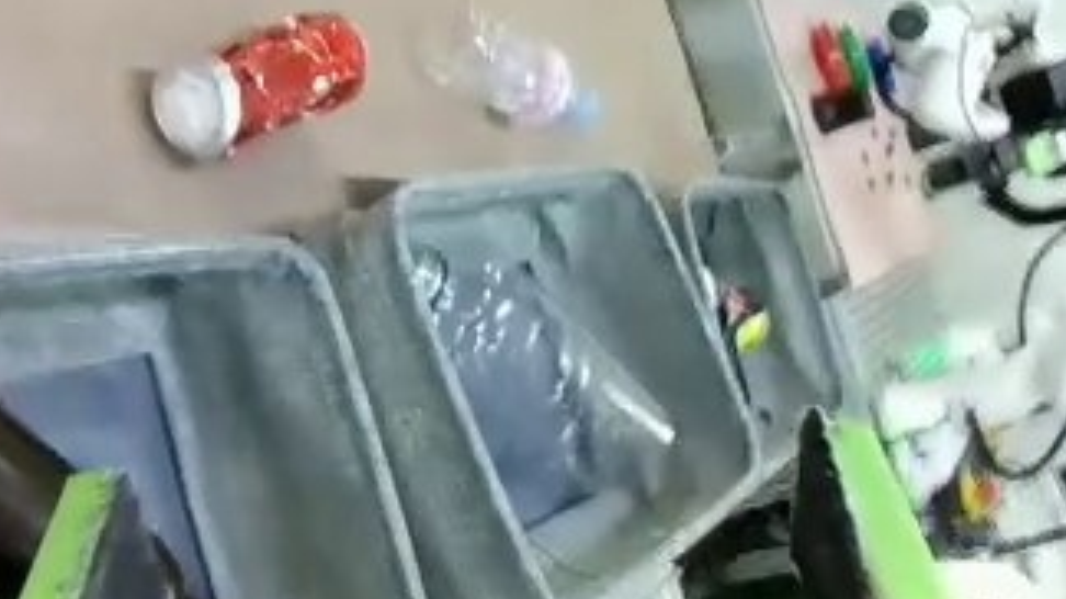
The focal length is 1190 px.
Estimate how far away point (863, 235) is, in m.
1.991
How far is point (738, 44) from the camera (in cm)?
311.5
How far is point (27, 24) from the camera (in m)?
0.503
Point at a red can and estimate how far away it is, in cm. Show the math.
Position in the image: (284, 74)
Opposite edges: (242, 40), (279, 128)
Size in pixels = √((279 − 242)² + (128 − 40)²) = 95 px
Real size ≈ 4.6 cm
Depth = focal length × real size / size in pixels = 1190 × 4.6 / 95 = 57.6 cm
